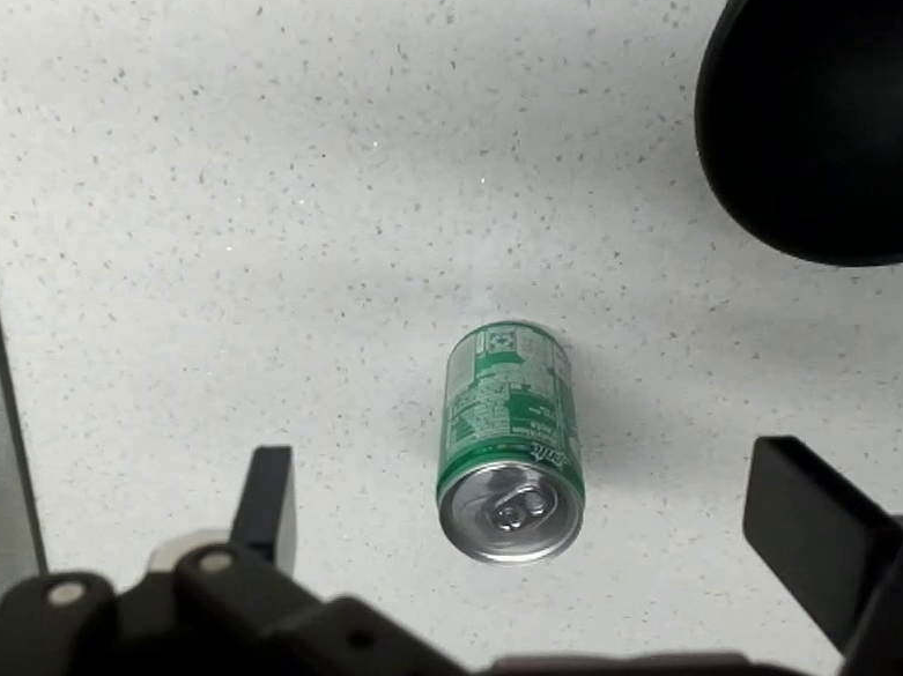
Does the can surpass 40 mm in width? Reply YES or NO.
YES

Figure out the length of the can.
108 mm

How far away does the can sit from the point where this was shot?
318 mm

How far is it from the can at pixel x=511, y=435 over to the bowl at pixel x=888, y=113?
178 mm

